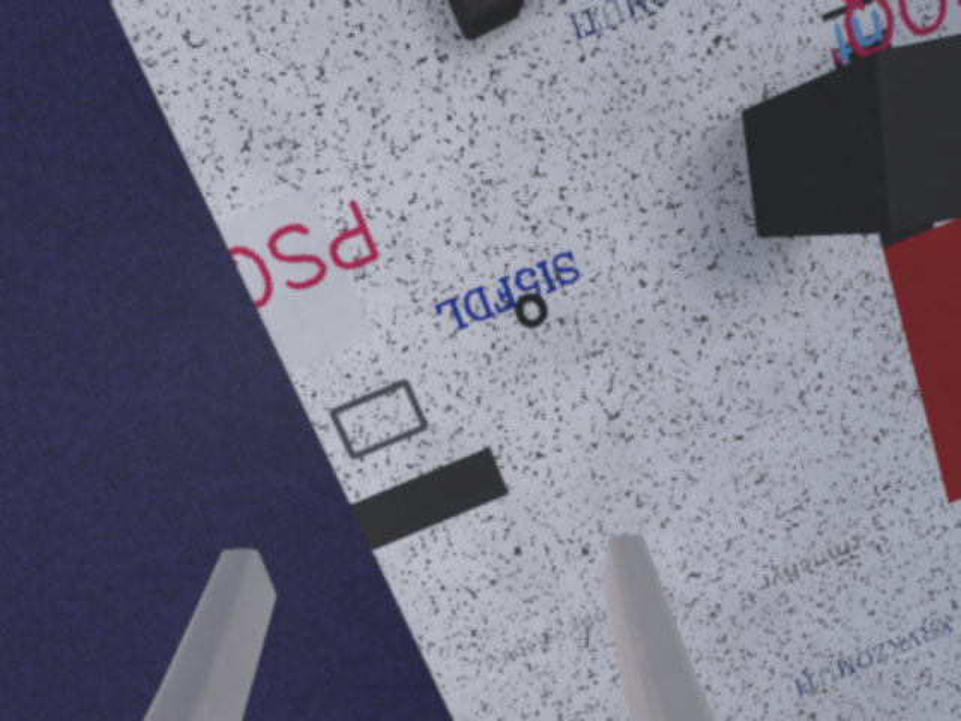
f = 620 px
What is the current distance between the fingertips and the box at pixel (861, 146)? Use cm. Around 23 centimetres.
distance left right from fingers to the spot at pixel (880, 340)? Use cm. Right 23 centimetres.
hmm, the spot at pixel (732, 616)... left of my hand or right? Right.
